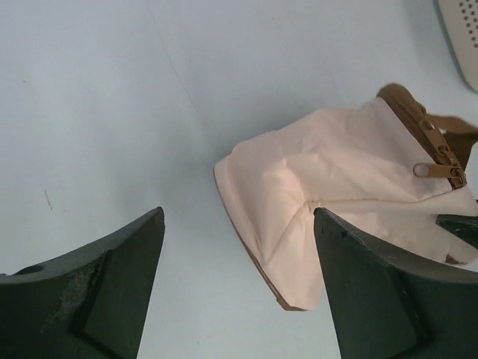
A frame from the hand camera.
Query: What lateral offset separates the bag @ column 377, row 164 from the gripper's fingertips in millimetres?
Result: right 94 millimetres
Query: Along the approach axis only, how far from the fingertips to the bag in millimetres?
Result: 53 millimetres
